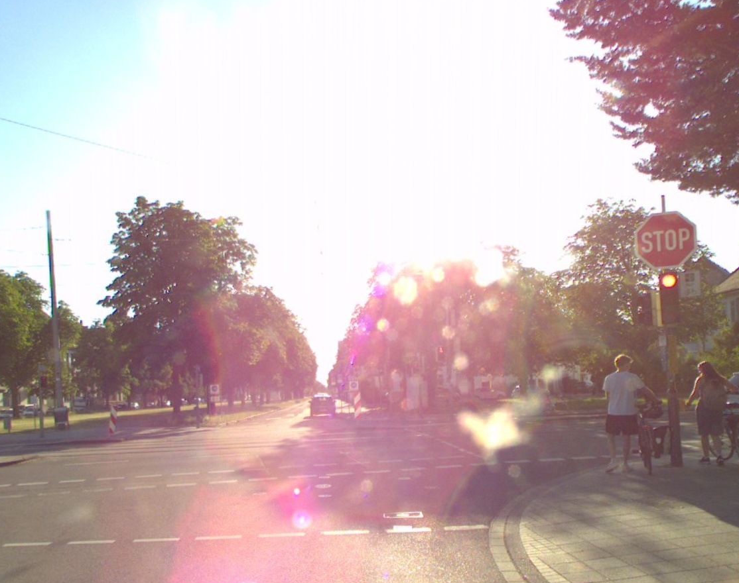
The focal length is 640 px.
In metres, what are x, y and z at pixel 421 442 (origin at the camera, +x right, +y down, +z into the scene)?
(1.32, 3.92, 16.58)

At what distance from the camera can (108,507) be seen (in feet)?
28.8

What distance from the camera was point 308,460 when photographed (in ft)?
44.0

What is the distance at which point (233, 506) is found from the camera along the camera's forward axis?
28.2 feet

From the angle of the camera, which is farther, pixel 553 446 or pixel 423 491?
pixel 553 446

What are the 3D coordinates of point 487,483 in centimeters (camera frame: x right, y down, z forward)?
(182, 298, 987)

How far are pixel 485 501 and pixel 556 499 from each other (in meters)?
0.94

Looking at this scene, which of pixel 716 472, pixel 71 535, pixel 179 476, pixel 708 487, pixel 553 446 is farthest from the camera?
pixel 553 446

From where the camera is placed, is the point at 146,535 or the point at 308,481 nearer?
the point at 146,535

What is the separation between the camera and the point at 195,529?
700 cm

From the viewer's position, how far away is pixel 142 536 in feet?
21.7

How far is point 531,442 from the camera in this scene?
1586cm

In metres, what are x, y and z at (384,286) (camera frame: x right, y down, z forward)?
(0.91, -0.23, 47.57)

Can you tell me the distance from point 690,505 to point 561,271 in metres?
32.5

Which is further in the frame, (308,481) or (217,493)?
(308,481)

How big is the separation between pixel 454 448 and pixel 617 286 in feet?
83.9

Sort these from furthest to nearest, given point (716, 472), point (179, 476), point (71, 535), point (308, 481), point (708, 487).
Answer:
point (179, 476)
point (308, 481)
point (716, 472)
point (708, 487)
point (71, 535)

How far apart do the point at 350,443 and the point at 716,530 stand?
460 inches

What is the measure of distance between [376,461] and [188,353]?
2935 cm

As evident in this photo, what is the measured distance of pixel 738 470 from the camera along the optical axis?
921cm

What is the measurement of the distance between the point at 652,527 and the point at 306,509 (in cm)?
421

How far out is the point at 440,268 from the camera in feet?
128

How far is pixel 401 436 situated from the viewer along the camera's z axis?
61.1ft
